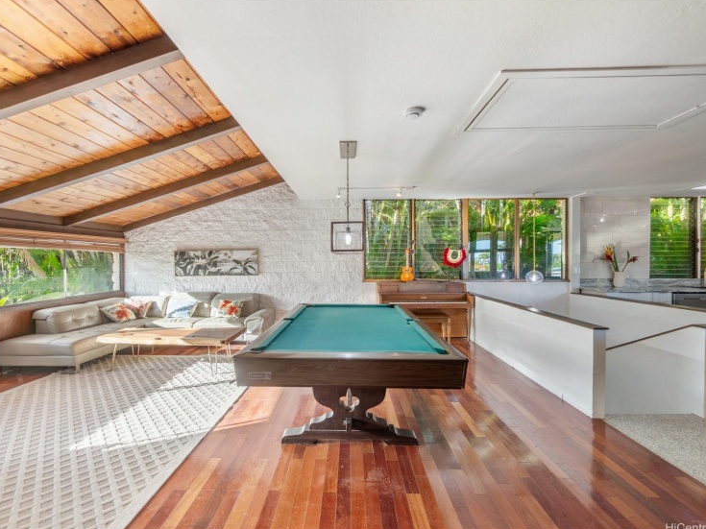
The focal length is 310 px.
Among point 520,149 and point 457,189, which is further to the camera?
point 457,189

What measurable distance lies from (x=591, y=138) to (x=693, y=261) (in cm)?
508

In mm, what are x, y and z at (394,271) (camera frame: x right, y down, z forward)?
(790, 127, 5986)

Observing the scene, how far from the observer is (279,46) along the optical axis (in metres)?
1.65

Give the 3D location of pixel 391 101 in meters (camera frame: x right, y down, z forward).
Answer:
(0.27, -1.18, 2.22)

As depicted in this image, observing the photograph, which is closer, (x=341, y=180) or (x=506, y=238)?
(x=341, y=180)

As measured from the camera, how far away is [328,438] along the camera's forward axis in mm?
2458

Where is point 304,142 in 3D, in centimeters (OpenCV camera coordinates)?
(-48, -120, 299)

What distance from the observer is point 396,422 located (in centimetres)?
275

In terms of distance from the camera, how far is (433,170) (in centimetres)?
399

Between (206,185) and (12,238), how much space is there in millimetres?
2595

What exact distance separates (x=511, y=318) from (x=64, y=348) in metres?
5.85

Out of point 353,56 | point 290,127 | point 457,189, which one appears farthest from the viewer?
point 457,189

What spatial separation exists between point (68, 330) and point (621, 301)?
8.20 m

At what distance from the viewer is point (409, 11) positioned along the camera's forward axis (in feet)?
4.76

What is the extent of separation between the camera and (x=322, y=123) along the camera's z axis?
8.42 feet

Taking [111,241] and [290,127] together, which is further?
[111,241]

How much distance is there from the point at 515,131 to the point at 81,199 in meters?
5.62

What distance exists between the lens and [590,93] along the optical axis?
2184 mm

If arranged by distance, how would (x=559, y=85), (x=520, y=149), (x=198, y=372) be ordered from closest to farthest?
(x=559, y=85)
(x=520, y=149)
(x=198, y=372)

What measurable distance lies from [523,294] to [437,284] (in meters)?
1.80

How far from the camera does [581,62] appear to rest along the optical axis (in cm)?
186

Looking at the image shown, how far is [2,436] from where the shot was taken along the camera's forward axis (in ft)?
8.13
